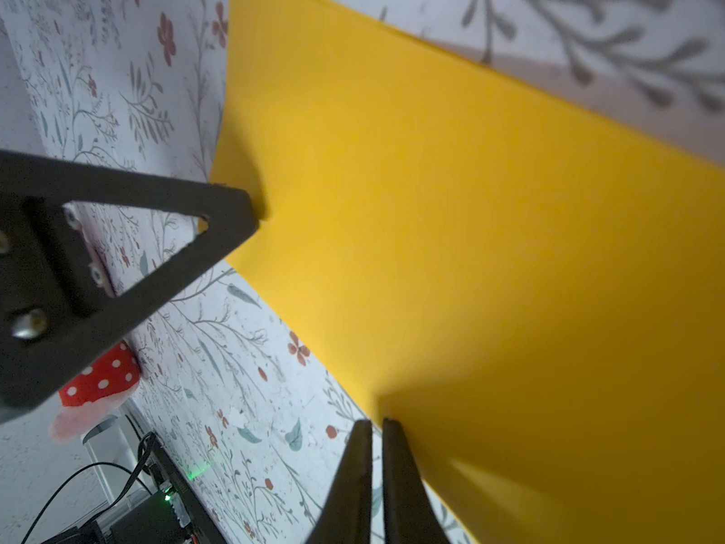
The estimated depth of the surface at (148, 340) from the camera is 30 cm.
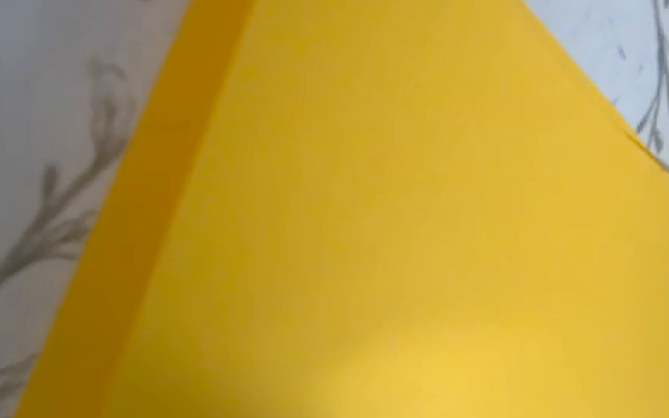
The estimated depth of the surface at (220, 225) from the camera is 6 cm.
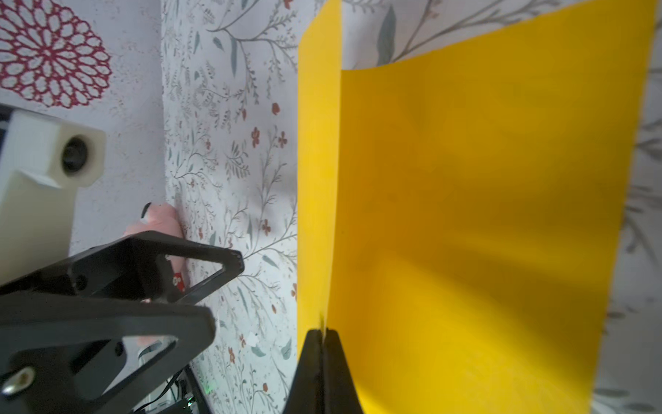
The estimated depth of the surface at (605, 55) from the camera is 7 cm.
